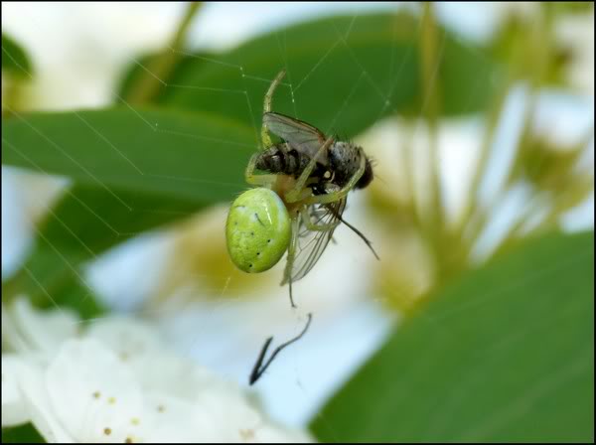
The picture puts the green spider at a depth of 8.1 cm.
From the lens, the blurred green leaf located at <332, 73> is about 10.6 cm away.
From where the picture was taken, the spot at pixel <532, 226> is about 11.7 cm away.
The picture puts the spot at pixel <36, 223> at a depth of 11.4 cm.
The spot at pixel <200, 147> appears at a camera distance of 9.4 cm.
